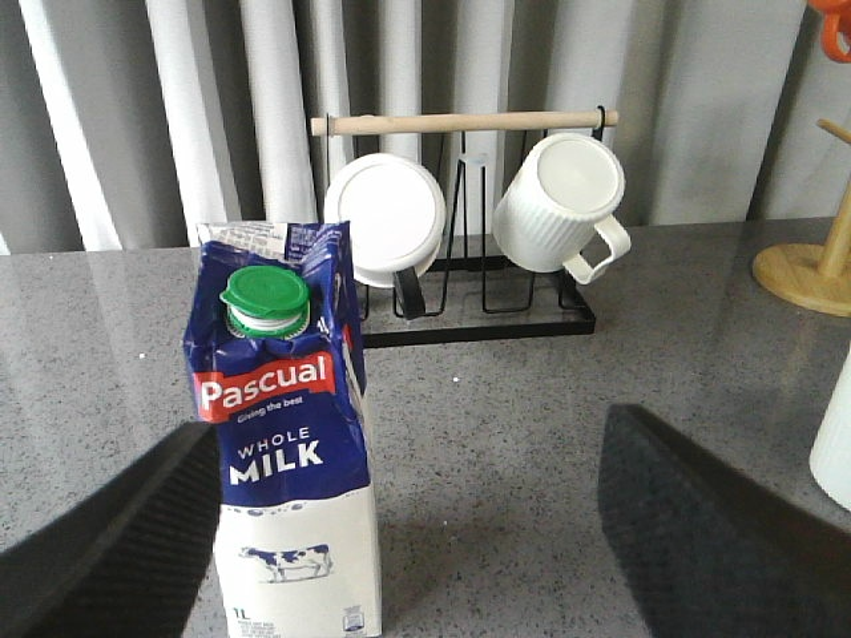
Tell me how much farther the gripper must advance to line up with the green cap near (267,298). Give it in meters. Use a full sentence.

Only counting the approach direction, the green cap near (267,298) is forward of the fingertip plane by 0.131 m.

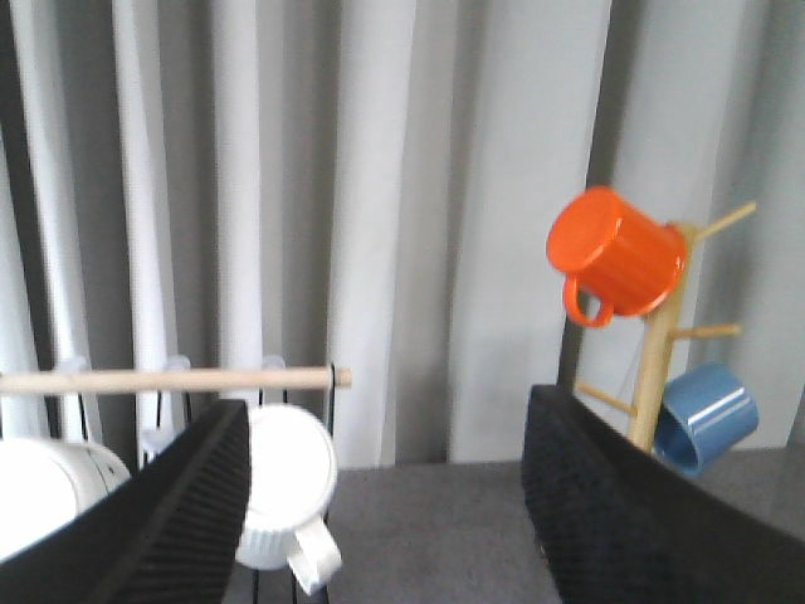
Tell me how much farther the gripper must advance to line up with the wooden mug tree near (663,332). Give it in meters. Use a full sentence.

Only counting the approach direction, the wooden mug tree near (663,332) is forward of the fingertip plane by 0.325 m.

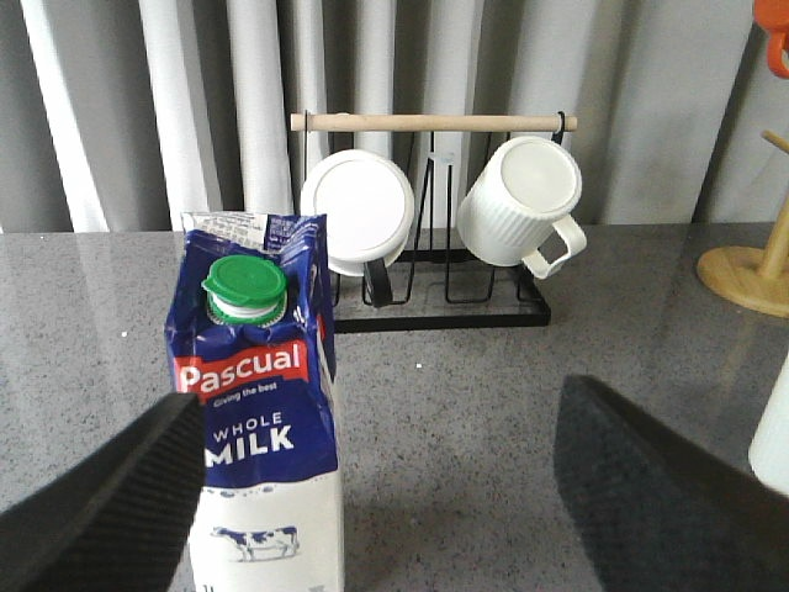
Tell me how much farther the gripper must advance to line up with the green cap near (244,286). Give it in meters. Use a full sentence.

Only counting the approach direction, the green cap near (244,286) is forward of the fingertip plane by 0.123 m.

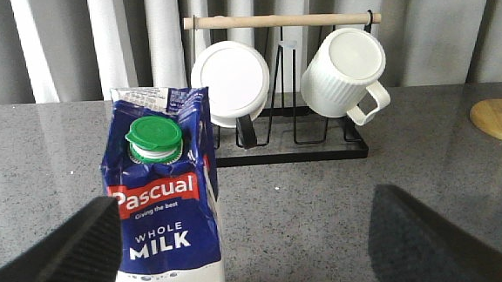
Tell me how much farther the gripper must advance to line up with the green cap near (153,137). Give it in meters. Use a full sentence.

Only counting the approach direction, the green cap near (153,137) is forward of the fingertip plane by 0.130 m.

